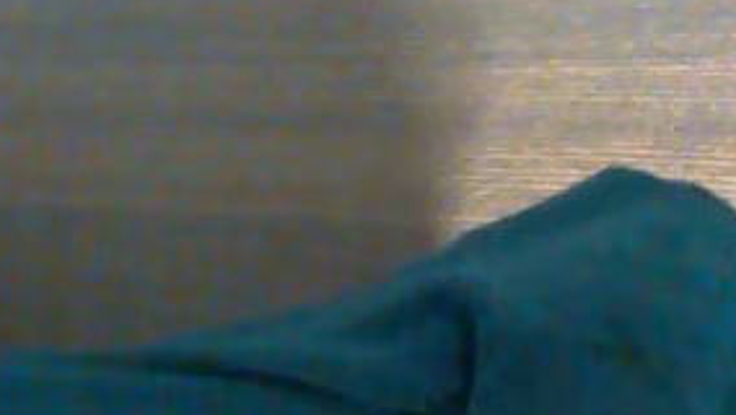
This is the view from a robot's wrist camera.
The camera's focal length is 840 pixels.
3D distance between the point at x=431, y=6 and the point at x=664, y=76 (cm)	9
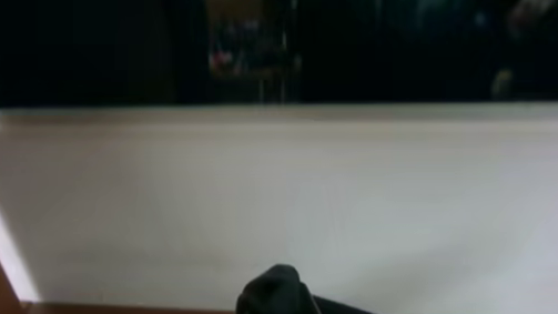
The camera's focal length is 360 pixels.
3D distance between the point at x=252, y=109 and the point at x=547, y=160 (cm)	42
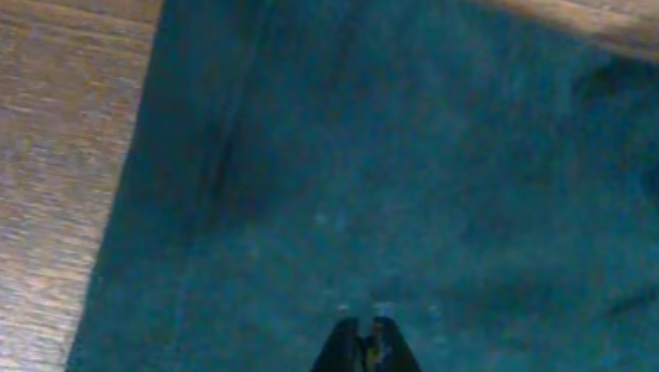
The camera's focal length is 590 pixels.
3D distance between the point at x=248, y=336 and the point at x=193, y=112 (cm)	5
